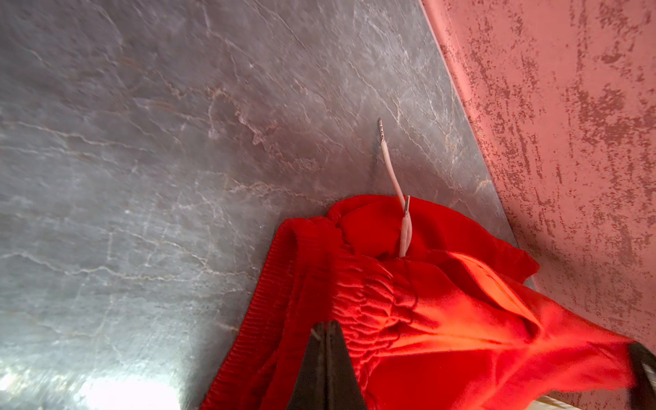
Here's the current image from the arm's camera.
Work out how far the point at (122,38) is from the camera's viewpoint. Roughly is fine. 0.11 m
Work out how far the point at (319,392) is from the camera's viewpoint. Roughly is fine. 0.06 m
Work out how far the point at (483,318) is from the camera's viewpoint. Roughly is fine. 0.18 m
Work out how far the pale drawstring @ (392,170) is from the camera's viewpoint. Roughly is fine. 0.22 m
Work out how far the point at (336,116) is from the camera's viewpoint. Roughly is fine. 0.18 m
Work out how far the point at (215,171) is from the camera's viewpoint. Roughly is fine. 0.14 m
